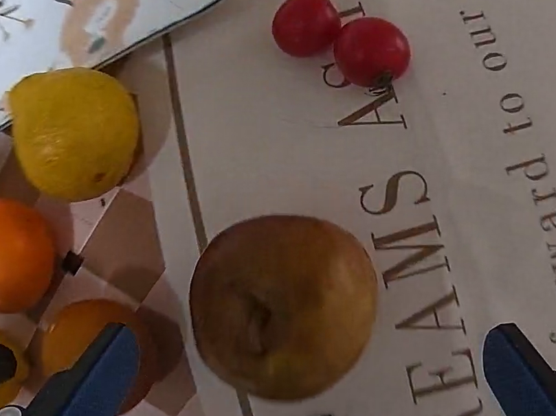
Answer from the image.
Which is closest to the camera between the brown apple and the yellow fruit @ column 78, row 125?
the brown apple
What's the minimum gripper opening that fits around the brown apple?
6.0cm
